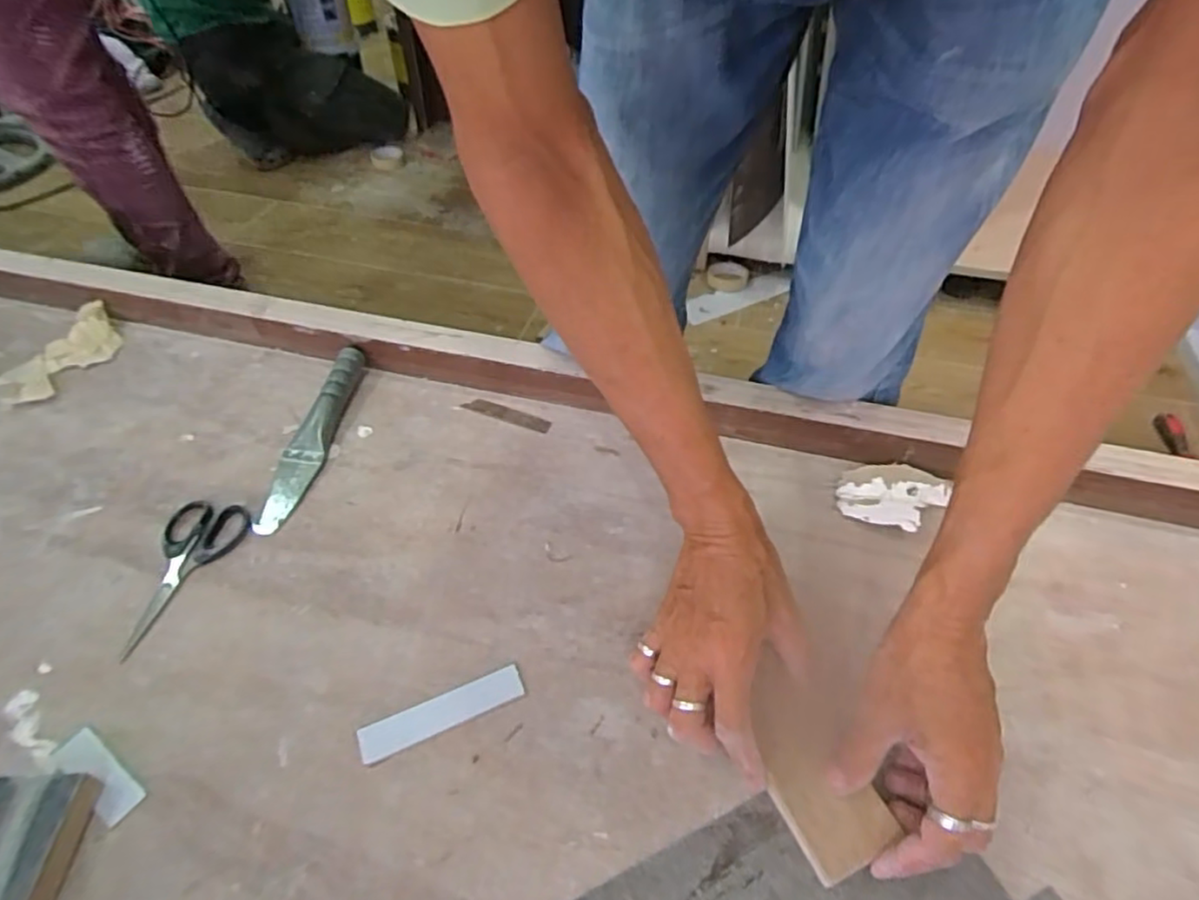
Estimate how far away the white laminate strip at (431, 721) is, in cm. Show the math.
Endpoints: (359, 749), (522, 680)
Actual span ≈ 11.8 cm
Span in pixels = √((522 - 359)² + (749 - 680)²) = 177 px
Focal length ≈ 650 px
Distance from the camera = focal length · actual span / span in pixels = 650 · 11.8 / 177 = 43.3 cm
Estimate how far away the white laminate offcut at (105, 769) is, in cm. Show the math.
Endpoints: (66, 740), (130, 812)
Actual span ≈ 6.0 cm
Span in pixels = √((130 - 66)² + (812 - 740)²) = 96 px
Distance from the camera = focal length · actual span / span in pixels = 650 · 6.0 / 96 = 40.6 cm
